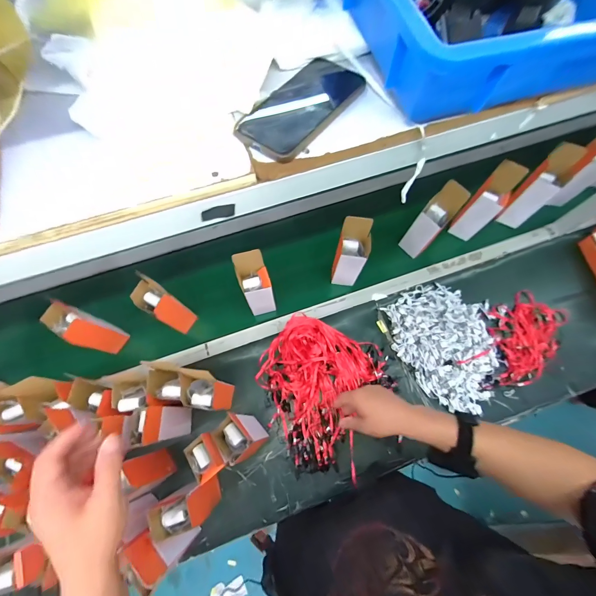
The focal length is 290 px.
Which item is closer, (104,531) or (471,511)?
(104,531)

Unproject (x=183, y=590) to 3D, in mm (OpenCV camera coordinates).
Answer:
(-458, 1168, 1175)

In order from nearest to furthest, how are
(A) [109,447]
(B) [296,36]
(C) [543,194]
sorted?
(A) [109,447]
(B) [296,36]
(C) [543,194]

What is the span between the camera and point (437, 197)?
2.399 feet

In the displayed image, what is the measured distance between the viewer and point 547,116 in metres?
0.53

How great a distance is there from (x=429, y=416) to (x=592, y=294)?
31.21 inches

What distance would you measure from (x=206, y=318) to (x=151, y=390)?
34.8 cm

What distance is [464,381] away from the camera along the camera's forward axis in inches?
28.08

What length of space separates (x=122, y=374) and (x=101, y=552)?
372 mm

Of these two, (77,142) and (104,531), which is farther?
(77,142)

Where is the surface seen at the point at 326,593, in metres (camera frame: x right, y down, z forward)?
(0.031, 0.316, 0.315)

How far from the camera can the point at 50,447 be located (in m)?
0.30

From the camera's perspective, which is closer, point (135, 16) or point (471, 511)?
point (135, 16)

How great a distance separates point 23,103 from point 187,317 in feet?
1.59

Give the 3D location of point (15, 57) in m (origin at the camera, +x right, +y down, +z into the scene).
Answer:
(-0.315, -0.268, 0.328)

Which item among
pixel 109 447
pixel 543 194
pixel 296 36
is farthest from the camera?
pixel 543 194

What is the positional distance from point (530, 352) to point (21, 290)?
1346mm

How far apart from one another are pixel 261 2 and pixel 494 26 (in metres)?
0.28

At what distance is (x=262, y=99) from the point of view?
12.90 inches

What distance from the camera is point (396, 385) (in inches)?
28.87

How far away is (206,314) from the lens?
34.93 inches

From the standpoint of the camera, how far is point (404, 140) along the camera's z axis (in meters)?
0.33

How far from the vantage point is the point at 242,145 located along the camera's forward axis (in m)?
0.32
